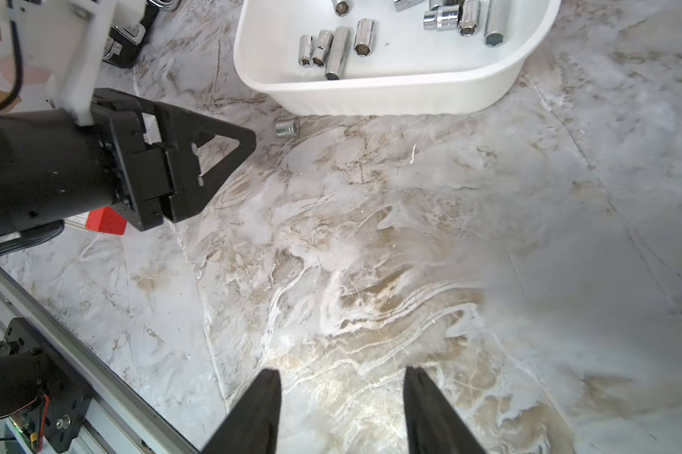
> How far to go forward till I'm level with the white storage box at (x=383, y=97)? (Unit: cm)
17.1cm
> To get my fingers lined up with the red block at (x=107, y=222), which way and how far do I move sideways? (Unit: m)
0.294m to the left
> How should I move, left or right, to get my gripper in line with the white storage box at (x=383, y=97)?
Right
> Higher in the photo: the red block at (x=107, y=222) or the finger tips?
The red block at (x=107, y=222)
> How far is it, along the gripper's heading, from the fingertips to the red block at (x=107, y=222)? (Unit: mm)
248mm
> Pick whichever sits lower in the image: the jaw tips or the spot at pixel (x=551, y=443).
The spot at pixel (x=551, y=443)
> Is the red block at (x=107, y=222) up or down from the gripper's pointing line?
Down
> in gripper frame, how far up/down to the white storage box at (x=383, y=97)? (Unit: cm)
7.0cm up
